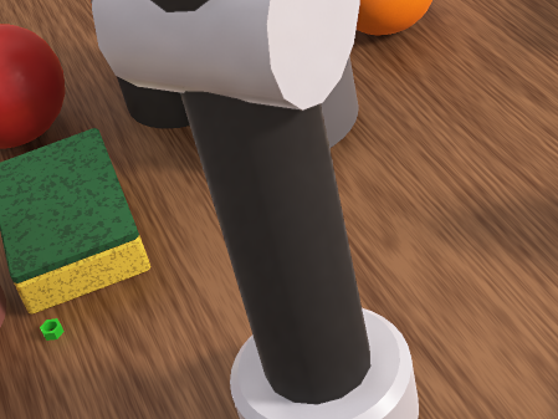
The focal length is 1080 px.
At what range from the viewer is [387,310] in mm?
492

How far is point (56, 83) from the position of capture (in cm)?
63.3

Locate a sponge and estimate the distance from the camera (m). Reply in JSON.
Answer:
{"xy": [65, 221], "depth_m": 0.541}

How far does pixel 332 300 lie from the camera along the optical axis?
384mm

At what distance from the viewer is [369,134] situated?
1.951 feet

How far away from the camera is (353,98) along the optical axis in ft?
1.94

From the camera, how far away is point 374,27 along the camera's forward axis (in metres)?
0.65

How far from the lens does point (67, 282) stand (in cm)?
52.9

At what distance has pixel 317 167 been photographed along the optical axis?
1.151 feet
